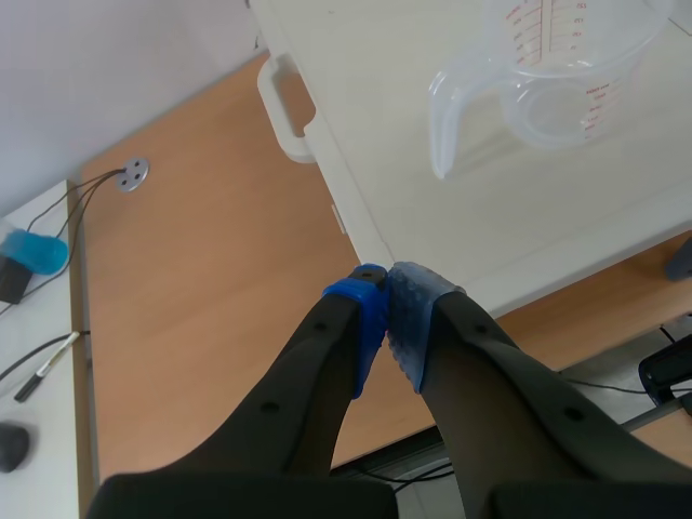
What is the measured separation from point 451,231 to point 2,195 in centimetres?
92.7

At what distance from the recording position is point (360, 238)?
31.6 centimetres

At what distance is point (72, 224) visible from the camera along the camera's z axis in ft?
2.53

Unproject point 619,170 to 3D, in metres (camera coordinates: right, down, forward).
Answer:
(0.176, -0.064, 0.275)

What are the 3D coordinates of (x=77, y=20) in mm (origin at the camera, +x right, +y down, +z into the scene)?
(-412, -376, 636)

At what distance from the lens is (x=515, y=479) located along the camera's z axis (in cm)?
7.1

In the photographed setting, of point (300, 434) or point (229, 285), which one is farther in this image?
point (229, 285)

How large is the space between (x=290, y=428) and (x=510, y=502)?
3.3cm

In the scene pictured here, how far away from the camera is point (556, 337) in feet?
1.47

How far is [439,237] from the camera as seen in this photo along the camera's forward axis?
298mm

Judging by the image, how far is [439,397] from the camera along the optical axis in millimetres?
102

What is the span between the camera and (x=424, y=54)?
364 mm

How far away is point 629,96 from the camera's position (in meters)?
0.29

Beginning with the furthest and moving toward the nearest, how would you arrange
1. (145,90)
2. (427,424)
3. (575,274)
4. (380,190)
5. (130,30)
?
1. (145,90)
2. (130,30)
3. (427,424)
4. (380,190)
5. (575,274)

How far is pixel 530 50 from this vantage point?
0.29m

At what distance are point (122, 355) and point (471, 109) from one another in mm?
586

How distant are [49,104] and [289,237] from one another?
50.4 centimetres

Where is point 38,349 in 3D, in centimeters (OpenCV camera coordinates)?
(-49.6, 13.1, 67.1)

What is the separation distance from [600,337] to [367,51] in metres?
0.37

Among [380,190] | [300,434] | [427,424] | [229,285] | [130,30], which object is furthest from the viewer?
[130,30]

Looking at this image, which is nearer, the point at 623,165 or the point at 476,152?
the point at 623,165

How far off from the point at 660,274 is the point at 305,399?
49.1cm

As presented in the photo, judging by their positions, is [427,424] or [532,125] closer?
[532,125]
